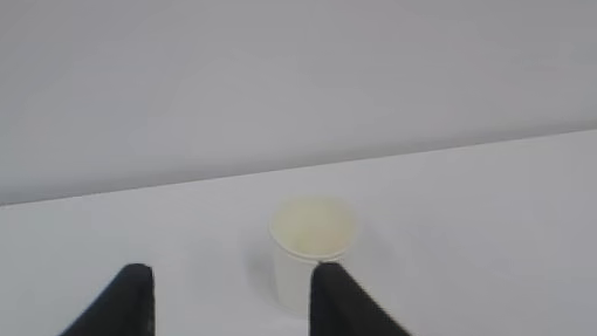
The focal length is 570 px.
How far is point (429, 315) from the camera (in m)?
0.481
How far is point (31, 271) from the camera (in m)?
0.537
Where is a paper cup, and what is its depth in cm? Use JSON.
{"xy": [311, 228], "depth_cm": 48.0}
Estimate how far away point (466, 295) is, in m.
0.496
